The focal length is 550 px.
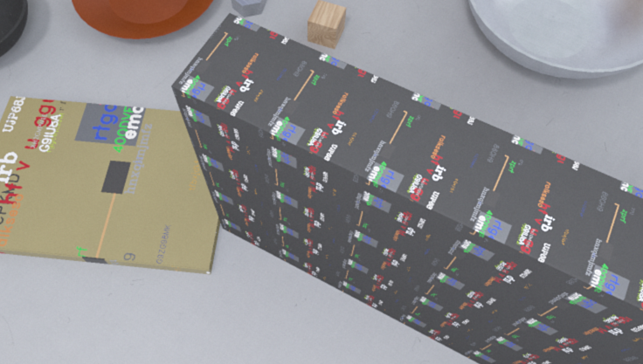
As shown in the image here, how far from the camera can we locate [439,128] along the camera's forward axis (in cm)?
27.3

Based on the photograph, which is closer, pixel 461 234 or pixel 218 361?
pixel 461 234

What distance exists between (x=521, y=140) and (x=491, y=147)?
0.016 meters

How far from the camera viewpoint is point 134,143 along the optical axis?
48.3 cm

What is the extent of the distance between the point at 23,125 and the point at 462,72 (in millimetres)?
415

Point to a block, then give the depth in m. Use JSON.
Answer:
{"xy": [326, 24], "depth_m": 0.527}

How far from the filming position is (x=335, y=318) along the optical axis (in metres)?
0.433

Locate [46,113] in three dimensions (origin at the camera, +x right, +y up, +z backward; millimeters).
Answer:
(-251, 63, -494)

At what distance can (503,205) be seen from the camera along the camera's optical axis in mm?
256

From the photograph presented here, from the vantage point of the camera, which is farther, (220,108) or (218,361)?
(218,361)

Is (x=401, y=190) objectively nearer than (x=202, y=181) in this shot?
Yes

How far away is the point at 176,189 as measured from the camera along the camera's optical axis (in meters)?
0.464

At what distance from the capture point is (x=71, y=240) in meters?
0.441

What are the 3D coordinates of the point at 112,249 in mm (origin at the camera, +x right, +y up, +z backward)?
(-169, -54, -439)

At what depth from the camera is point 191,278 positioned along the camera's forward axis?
1.454 ft

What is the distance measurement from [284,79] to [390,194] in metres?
0.081

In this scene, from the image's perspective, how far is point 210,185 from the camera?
1.255ft

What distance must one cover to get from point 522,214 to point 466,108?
286 mm
